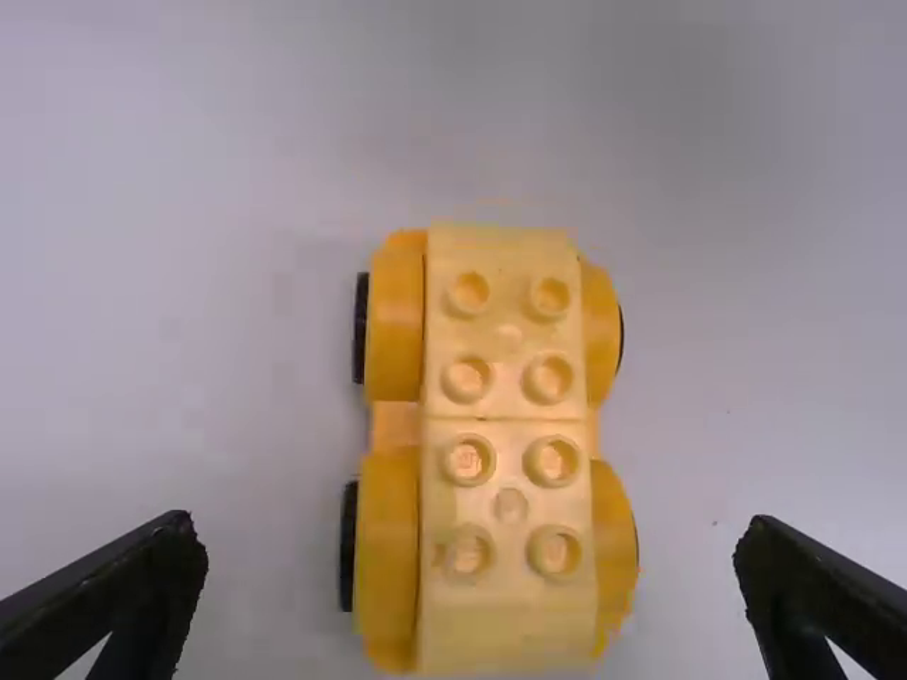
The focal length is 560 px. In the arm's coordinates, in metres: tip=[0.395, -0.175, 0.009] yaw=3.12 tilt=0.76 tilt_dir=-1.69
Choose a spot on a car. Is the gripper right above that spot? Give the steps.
Car: at (508, 466)
Going straight down, the gripper lands at: (468, 546)
Error right in the image ≈ 0.008 m
Error up in the image ≈ 0.014 m
Image right, in the arm's axes = (cos(yaw), sin(yaw)) = (cos(3.12), sin(3.12)) = (-1.000, 0.022)
Image up, in the arm's axes = (-sin(yaw), cos(yaw)) = (-0.022, -1.000)
Move = error right * image right + error up * image up = 0.008 * (-1.000, 0.022) + 0.014 * (-0.022, -1.000) = (-0.008, -0.014) m
New position = tip + move = (0.395, -0.175) + (-0.008, -0.014) = (0.387, -0.189) m
Length of the move = sqrt((-0.008)^2 + (-0.014)^2) = 0.016 m
Lined up (within 0.02 m)? 0.016 < 0.02, so yes
